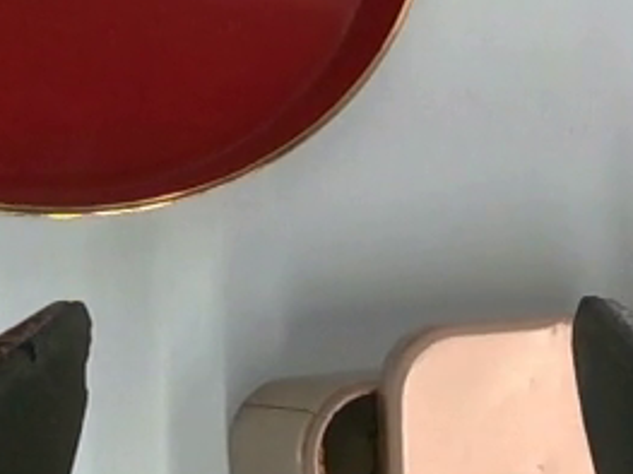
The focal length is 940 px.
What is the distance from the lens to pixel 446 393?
0.28 meters

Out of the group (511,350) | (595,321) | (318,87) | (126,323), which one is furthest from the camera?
(318,87)

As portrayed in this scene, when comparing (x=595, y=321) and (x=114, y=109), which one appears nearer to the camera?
(x=595, y=321)

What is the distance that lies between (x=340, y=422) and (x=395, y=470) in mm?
40

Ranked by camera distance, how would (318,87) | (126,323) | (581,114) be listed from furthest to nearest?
(581,114), (318,87), (126,323)

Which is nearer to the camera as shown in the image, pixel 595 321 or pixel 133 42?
pixel 595 321

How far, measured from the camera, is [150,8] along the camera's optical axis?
326mm

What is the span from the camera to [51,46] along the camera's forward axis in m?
0.31

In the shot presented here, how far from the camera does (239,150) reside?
0.33 metres

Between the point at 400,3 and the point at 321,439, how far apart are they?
0.17 metres

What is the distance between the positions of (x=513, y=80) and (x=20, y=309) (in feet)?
0.75

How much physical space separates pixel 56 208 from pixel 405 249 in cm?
14.3

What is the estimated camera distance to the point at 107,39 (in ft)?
1.04

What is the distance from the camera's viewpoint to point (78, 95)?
1.015 ft

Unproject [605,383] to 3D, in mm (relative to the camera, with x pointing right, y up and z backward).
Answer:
(41, -21, -132)

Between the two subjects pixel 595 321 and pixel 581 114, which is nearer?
pixel 595 321

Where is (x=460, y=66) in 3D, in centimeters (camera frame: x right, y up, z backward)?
(6.1, 7.2, -39.3)

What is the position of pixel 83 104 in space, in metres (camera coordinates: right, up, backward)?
(-0.077, 0.044, -0.310)

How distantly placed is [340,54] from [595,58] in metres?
0.14

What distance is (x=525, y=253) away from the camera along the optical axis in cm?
39.7

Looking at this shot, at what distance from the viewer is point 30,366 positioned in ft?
0.40

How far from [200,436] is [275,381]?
0.104ft

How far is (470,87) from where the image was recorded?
0.39 metres
